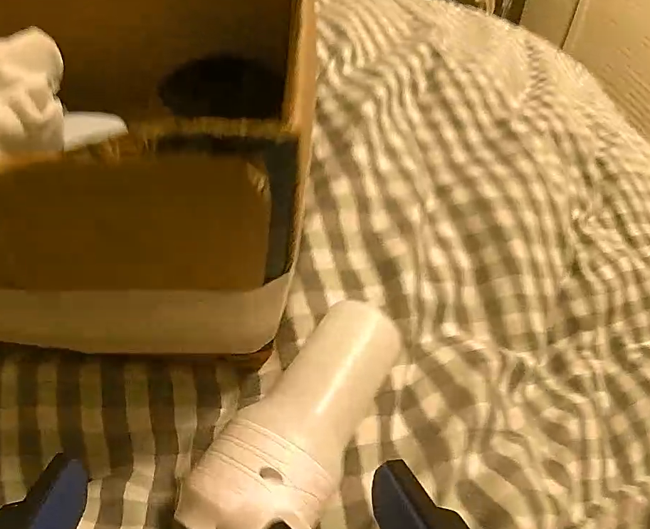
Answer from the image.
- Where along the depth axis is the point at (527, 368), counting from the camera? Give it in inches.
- 8.1 inches or so.
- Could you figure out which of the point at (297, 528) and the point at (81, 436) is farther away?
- the point at (81, 436)
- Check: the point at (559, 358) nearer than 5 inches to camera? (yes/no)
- no
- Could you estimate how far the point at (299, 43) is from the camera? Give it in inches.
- Roughly 4.3 inches from the viewpoint.
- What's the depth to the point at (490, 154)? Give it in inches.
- It's 11.0 inches away.
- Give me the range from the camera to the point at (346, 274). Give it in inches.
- About 7.7 inches.
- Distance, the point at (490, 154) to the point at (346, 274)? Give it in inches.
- Close to 6.1 inches.
